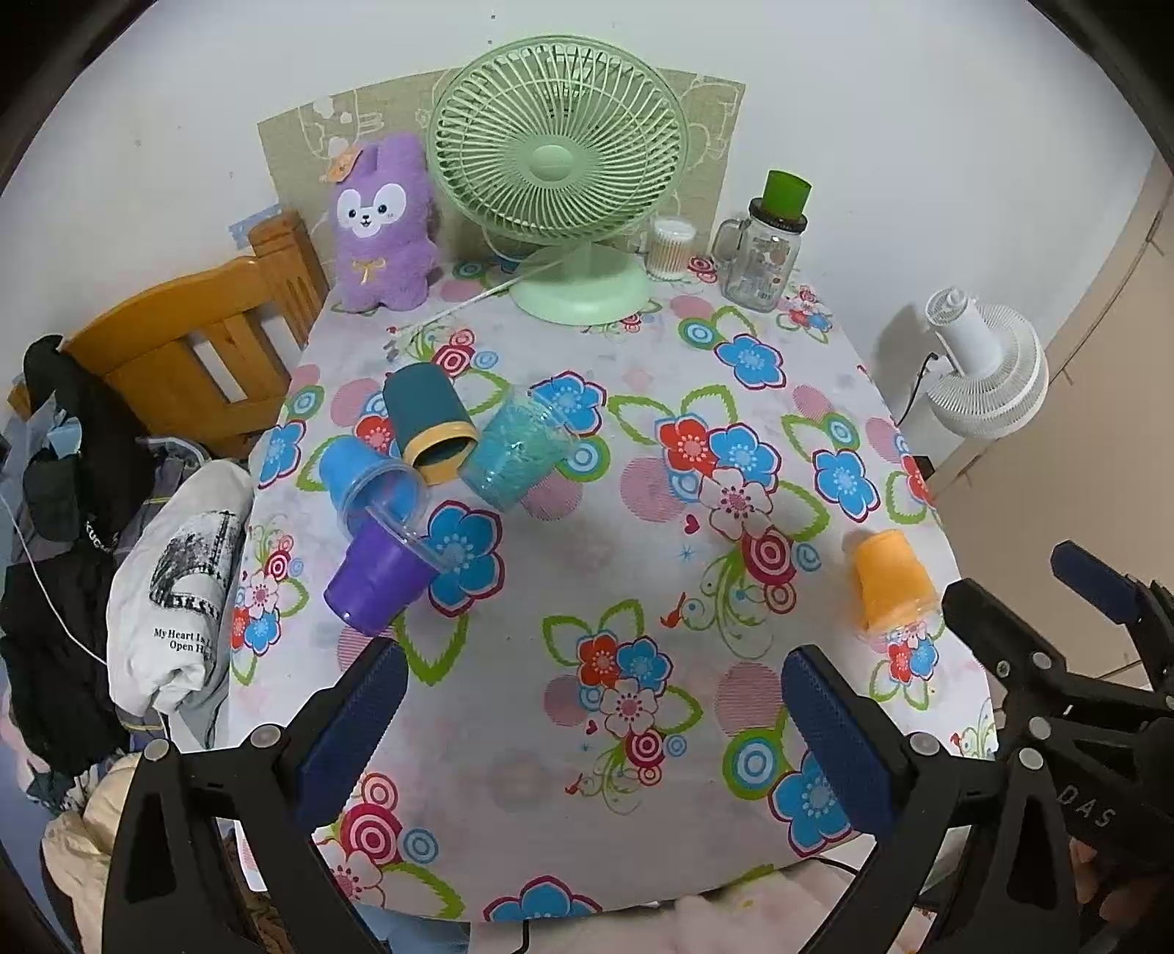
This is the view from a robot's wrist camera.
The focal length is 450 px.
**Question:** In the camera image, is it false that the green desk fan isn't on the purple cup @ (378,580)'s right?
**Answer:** yes

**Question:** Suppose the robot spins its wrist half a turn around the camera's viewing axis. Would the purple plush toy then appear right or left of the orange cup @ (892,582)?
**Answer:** right

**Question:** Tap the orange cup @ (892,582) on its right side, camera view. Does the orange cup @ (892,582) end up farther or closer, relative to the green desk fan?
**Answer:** closer

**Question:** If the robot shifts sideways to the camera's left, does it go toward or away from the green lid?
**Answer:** away from

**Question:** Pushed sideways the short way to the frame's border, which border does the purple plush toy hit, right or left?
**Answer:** left

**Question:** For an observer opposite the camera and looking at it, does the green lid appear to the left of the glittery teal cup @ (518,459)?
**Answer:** yes

